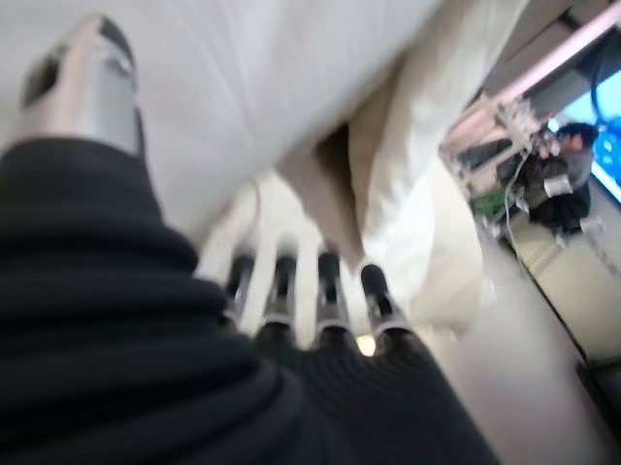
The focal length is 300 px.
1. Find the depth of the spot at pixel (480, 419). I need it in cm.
The camera is 118.3 cm from the spot at pixel (480, 419).
